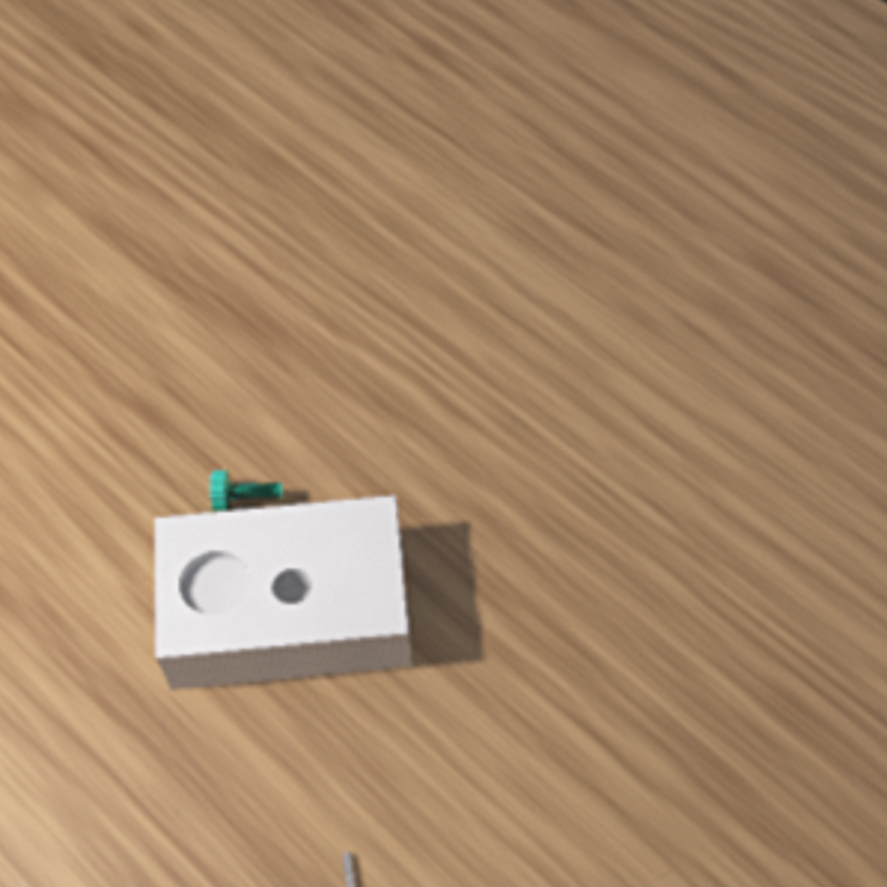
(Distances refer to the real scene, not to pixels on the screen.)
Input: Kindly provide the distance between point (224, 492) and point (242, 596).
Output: 6 centimeters.
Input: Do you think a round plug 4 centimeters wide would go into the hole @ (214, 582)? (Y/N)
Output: N.
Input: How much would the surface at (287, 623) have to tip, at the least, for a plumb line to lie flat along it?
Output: 90 deg.
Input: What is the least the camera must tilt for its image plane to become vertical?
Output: 56 deg.
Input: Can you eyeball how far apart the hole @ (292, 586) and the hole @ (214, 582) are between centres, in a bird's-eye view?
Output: 3 centimeters.
